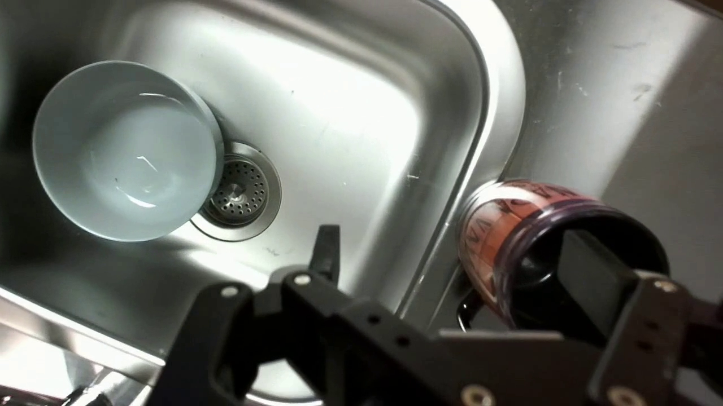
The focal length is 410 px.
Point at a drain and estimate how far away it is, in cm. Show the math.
Pixel: (239, 210)
Opposite edges: (223, 239), (262, 154)
Size in pixels = √((262 - 223)² + (239 - 154)²) = 94 px
Real size ≈ 11.2 cm
Distance from the camera = focal length · real size / size in pixels = 410 · 11.2 / 94 = 48.9 cm
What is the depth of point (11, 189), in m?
0.41
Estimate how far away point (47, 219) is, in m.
0.44
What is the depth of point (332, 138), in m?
0.47
